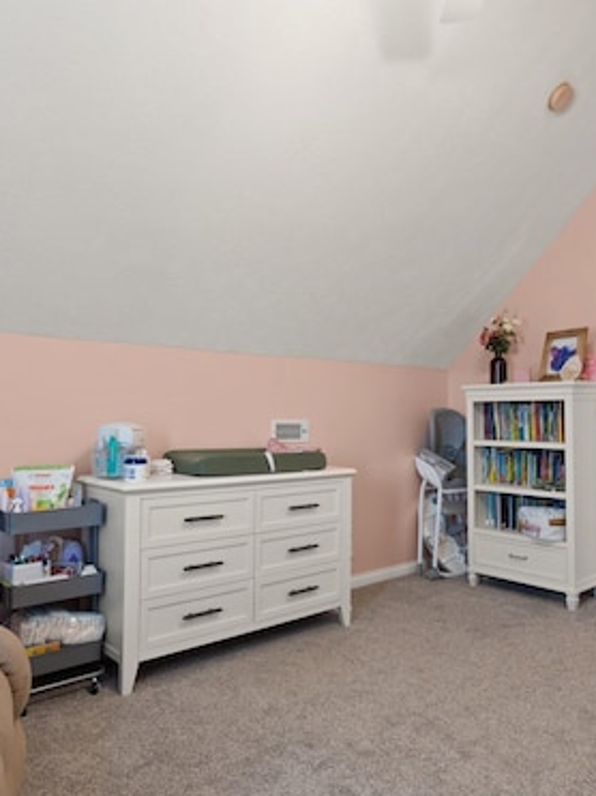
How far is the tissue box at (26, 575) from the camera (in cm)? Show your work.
Opposite edges: (0, 575), (46, 573)
Actual size: about 17.7 cm
Size in pixels = sqrt((46 - 0)^2 + (575 - 573)^2) = 46 px
Focal length: about 640 px
Depth = focal length * actual size / size in pixels = 640 * 17.7 / 46 = 246.3 cm
